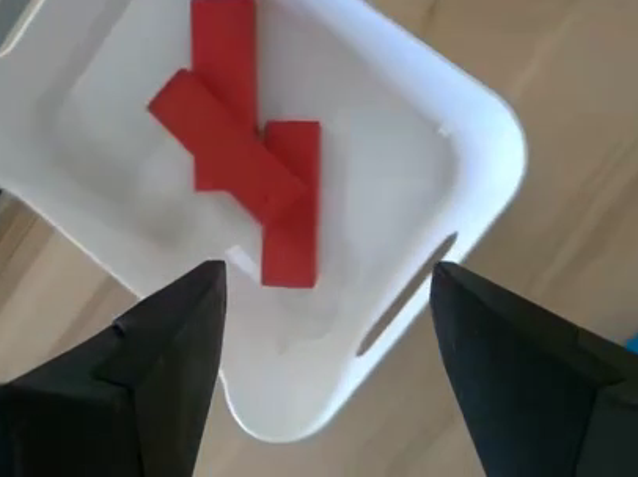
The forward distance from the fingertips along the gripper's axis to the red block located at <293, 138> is 131 mm.
